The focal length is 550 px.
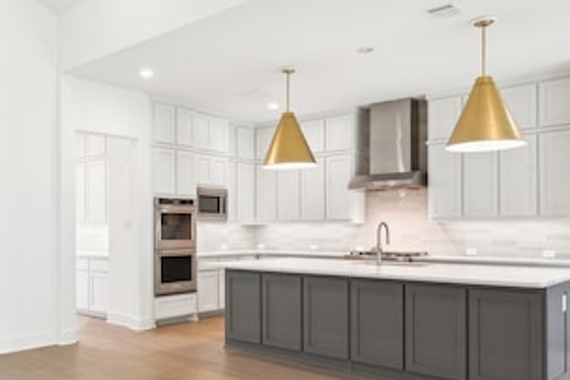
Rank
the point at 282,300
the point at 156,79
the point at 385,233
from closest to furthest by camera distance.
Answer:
the point at 282,300 → the point at 156,79 → the point at 385,233

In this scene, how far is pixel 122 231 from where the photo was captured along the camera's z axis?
6650 millimetres

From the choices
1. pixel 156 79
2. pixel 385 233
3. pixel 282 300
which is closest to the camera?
pixel 282 300

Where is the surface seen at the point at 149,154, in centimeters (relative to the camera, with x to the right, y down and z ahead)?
(-172, -44, 666)

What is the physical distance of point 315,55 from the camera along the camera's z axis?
17.7ft

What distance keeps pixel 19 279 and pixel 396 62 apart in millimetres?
4361

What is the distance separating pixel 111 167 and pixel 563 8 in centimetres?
497

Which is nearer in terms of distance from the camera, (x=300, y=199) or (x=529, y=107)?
(x=529, y=107)

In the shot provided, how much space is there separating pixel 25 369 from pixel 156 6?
336cm

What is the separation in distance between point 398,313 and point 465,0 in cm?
235

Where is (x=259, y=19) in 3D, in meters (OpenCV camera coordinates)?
(-0.23, -1.32, 4.42)

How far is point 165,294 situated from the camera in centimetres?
672

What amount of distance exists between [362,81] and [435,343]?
3268 millimetres

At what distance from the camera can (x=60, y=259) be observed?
5.50 meters

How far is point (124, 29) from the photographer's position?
501 cm

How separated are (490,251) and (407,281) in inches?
116

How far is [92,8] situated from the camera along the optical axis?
5338 millimetres

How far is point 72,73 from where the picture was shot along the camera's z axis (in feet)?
18.9

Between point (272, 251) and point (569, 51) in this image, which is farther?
point (272, 251)

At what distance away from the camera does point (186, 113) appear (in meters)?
7.33

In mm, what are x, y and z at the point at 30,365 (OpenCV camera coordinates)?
(-2268, 1571, 4467)

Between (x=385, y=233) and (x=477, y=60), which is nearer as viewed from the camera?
(x=477, y=60)

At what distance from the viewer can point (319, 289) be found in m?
4.82
